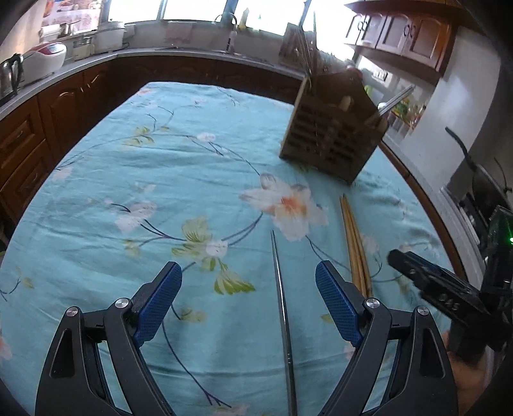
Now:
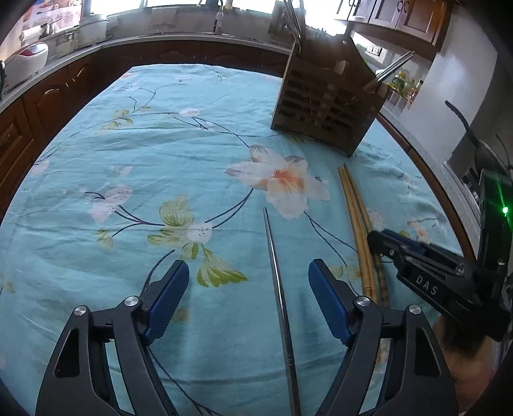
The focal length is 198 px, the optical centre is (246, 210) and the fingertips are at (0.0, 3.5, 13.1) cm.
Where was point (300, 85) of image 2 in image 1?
[308, 119]
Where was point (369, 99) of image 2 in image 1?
[370, 133]
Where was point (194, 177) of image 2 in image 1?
[212, 199]
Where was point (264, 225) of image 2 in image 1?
[271, 245]
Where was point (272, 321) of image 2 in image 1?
[275, 325]
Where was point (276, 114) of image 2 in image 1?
[285, 145]
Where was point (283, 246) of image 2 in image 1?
[286, 264]
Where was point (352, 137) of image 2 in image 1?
[353, 167]
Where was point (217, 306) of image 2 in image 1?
[230, 310]
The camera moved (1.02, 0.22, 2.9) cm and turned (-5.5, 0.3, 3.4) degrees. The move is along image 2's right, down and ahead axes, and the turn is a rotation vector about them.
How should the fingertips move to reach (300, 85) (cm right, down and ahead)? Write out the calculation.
Match in image 1: (308, 119)
Lens distortion: too large to triangulate
Estimated depth ≈ 21.6 cm
Right of the camera ≈ 7.1 cm
Down from the camera ≈ -16.4 cm
Offset = (right, down, depth) − fingertips = (7.1, -16.4, 21.6) − (0.0, 3.5, 13.1) = (7.1, -19.9, 8.5) cm
Would the fingertips close on that exact spot? no
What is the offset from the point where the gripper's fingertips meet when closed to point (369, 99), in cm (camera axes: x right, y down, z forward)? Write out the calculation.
Match in image 1: (370, 133)
Lens distortion: too large to triangulate
Estimated depth ≈ 20.3 cm
Right of the camera ≈ 17.0 cm
Down from the camera ≈ -15.4 cm
Offset = (right, down, depth) − fingertips = (17.0, -15.4, 20.3) − (0.0, 3.5, 13.1) = (17.0, -18.9, 7.2) cm
Would the fingertips close on that exact spot? no
